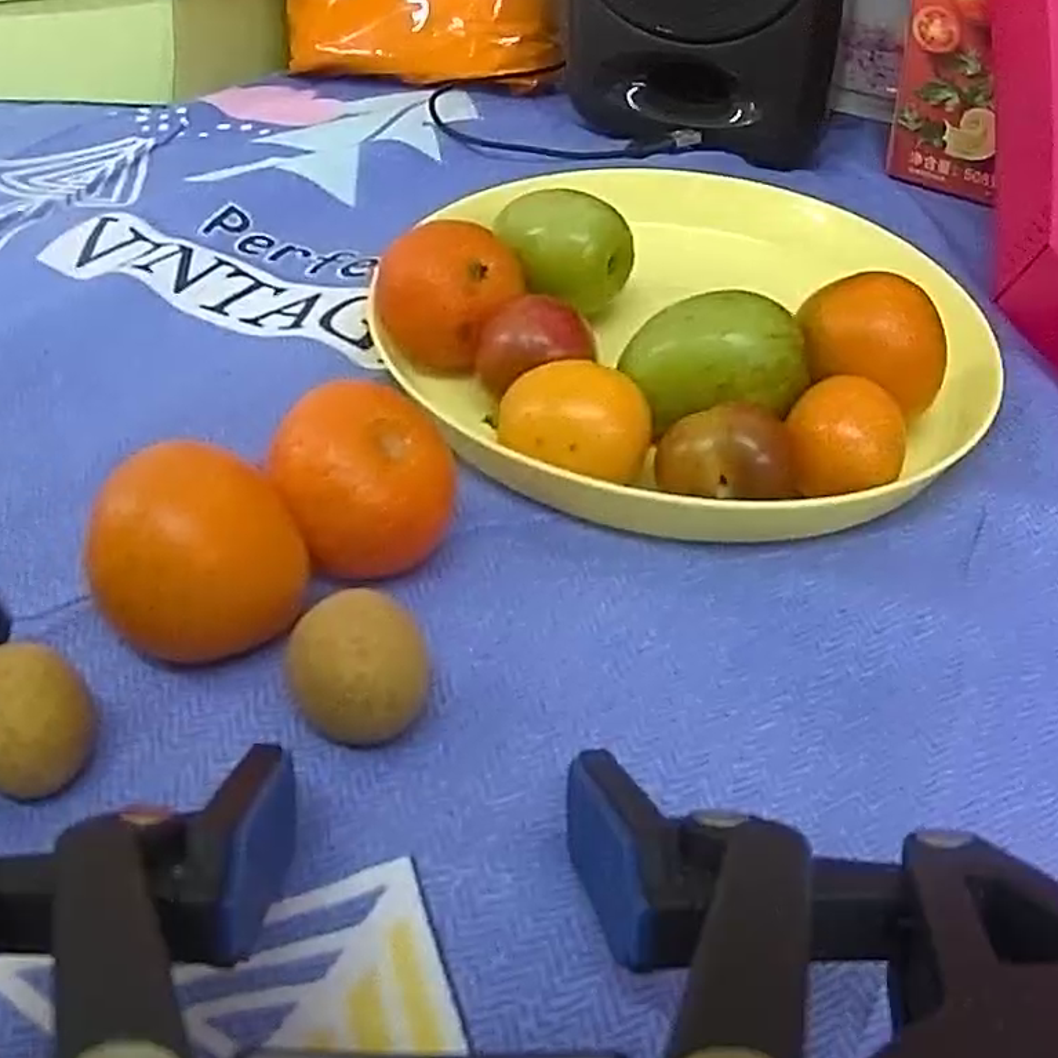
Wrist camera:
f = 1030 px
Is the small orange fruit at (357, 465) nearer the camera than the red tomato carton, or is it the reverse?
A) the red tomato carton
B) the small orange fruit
B

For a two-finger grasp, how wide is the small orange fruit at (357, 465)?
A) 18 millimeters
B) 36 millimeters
B

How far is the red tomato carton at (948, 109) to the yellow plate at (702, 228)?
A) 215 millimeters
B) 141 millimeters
B

